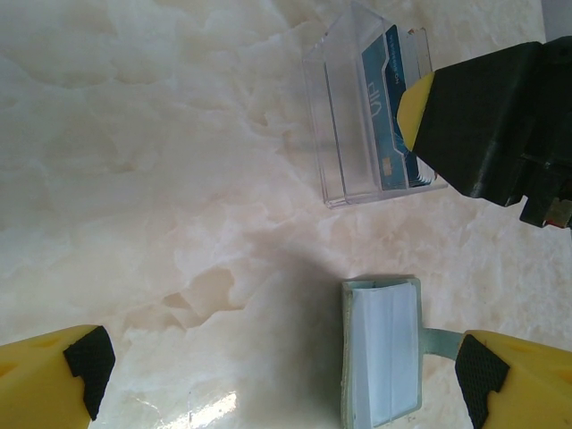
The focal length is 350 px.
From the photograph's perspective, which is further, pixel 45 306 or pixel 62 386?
pixel 45 306

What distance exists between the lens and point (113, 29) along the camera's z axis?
17.0 centimetres

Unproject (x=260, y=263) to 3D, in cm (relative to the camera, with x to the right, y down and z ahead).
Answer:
(-1.2, 2.7, 20.9)

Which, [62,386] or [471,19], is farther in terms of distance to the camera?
[471,19]

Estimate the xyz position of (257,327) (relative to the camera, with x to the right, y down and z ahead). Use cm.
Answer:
(-1.3, 6.4, 20.4)

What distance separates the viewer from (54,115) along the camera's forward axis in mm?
153

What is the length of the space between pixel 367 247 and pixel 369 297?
0.126 feet

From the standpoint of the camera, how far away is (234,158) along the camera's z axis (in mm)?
203

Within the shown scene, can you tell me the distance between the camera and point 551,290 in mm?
468

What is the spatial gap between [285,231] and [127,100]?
0.373 feet

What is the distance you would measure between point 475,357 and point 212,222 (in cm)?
14.0

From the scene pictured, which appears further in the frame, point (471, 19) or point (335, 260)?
point (471, 19)

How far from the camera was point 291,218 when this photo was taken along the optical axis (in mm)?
224

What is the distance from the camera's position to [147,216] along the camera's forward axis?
17.3 cm

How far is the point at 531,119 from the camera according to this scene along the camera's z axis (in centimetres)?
13.2

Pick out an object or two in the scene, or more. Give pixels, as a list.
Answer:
- clear holder (345, 135)

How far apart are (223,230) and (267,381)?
0.09 meters

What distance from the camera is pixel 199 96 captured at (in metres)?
0.19
